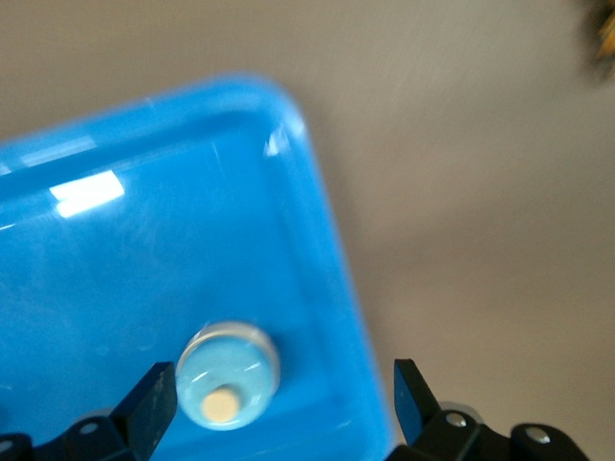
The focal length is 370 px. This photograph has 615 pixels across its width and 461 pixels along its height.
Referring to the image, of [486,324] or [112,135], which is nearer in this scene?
[112,135]

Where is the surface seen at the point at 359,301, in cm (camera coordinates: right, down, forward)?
(3.4, 4.7, 25.3)

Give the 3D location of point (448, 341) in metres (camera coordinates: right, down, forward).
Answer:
(0.098, 0.078, 0.263)

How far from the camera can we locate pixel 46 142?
0.629ft

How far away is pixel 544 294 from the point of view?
26.0 centimetres

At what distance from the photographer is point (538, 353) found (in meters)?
0.268

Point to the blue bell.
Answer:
(228, 386)

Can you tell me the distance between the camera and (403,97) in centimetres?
23.0

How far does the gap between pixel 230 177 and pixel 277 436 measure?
18.5 centimetres

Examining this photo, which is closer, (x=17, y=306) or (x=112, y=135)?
(x=112, y=135)

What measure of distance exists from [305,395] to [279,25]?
241mm

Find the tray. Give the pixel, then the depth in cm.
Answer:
(339, 279), 21.3 cm

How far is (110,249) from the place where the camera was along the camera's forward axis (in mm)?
235

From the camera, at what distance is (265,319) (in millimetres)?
249

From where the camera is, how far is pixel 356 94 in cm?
22.8

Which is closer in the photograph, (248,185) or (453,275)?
(248,185)

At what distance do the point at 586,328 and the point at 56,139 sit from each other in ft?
1.183

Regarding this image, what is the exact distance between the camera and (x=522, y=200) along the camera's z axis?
0.246 m

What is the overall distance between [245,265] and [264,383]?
7.3cm
